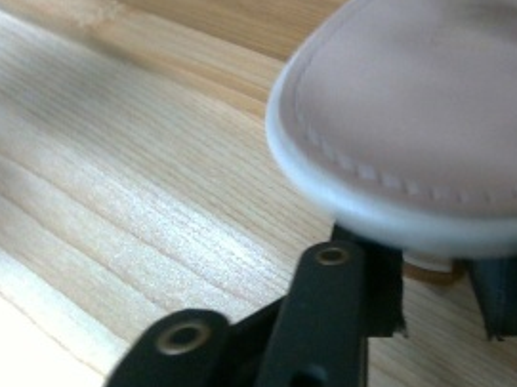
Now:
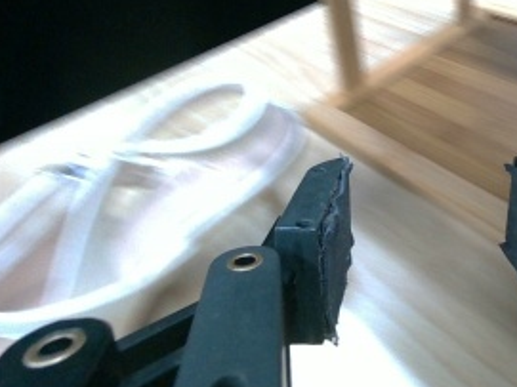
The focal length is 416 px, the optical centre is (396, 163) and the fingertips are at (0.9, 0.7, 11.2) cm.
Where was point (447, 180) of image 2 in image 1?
[188, 41]
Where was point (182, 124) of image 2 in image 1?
out of view
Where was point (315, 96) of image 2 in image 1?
out of view
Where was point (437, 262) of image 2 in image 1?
[169, 156]
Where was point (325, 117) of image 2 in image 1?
out of view
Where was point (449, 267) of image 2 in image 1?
[186, 161]
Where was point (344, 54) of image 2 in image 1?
out of view
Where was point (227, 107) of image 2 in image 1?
out of view
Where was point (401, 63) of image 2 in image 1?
out of view
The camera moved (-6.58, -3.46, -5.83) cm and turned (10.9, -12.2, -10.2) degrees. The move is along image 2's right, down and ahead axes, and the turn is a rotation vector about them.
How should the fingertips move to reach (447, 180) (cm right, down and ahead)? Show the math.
Match in image 1: (188, 41)
Lens distortion: small
With the camera's turn undone = (188, 41) rotated by (-10.9, 12.2, 10.2) degrees = (310, 105)
Shift in x = 310 - 447 = -137 px
Pixels from centre = 310 - 396 = -86 px
Depth = (focal length · move right - pixels from centre · move ahead) / shift = (416 · (-6.58) - (-86) · (-5.83)) / (-137) = (-2737.28 - 501.38) / (-137) = -3238.66 / (-137) = 23.6 cm
Right of the camera = (x - centre x) · depth / focal length = (447 - 396) · 23.6 / 416 = 2.9 cm
Down from the camera = (y - centre y) · depth / focal length = (180 - 163) · 23.6 / 416 = 1.0 cm
Offset = (right, down, depth) - fingertips = (2.9, 1.0, 23.6) - (0.9, 0.7, 11.2) = (2.0, 0.3, 12.4) cm
Between the fingers? no
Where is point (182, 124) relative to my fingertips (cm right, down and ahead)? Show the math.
Match in image 1: out of view, so can't triangulate
Depth by eye ≈ 31.3 cm
Right of the camera = (x - centre x) · depth / focal length = (182 - 396) · 31.3 / 416 = -16.1 cm
Down from the camera = (y - centre y) · depth / focal length = (124 - 163) · 31.3 / 416 = -2.9 cm
Offset = (right, down, depth) - fingertips = (-16.1, -2.9, 31.3) - (0.9, 0.7, 11.2) = (-17.0, -3.6, 20.1) cm
Between the fingers? no
